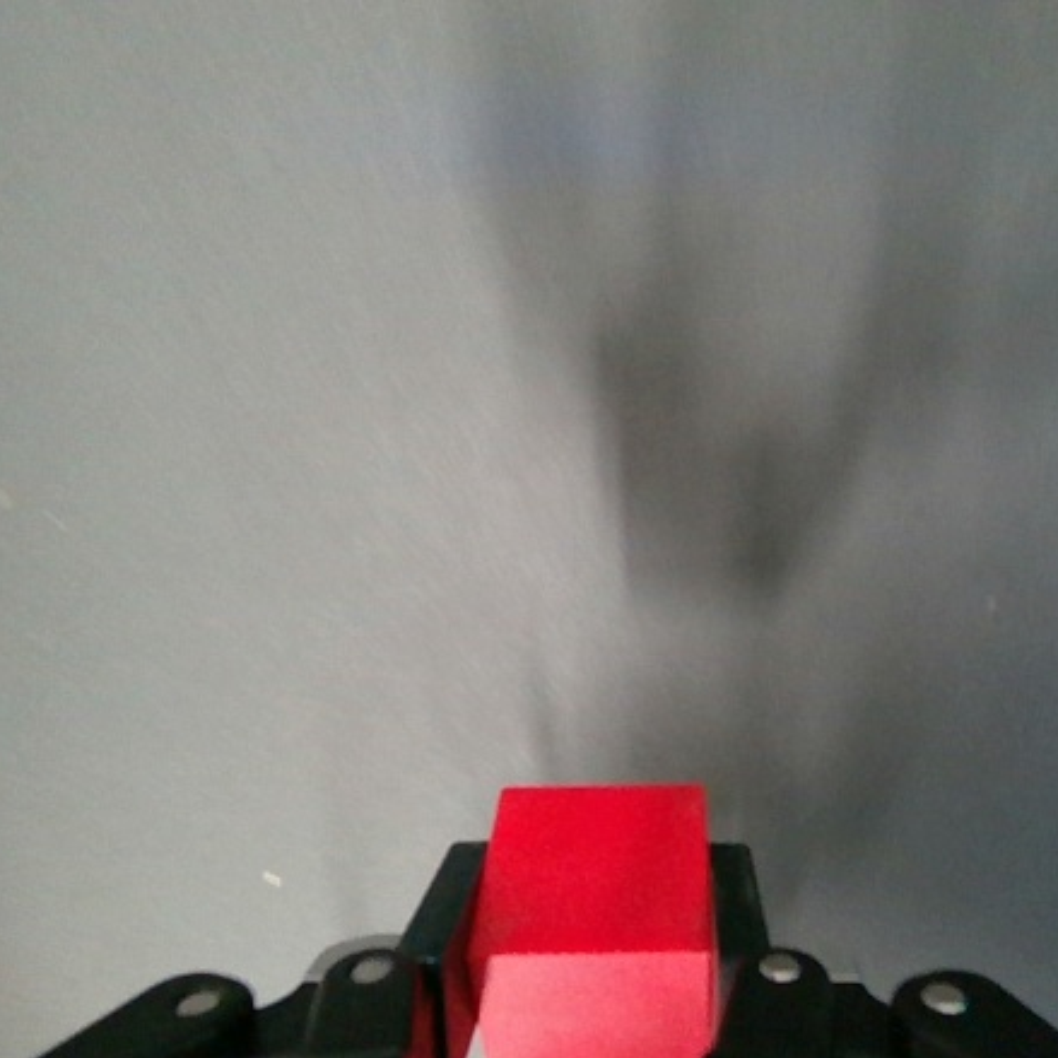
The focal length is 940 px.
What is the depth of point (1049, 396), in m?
0.193
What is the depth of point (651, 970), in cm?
13.0
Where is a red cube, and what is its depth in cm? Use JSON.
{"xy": [594, 962], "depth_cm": 13.0}
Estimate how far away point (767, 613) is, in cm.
22.2
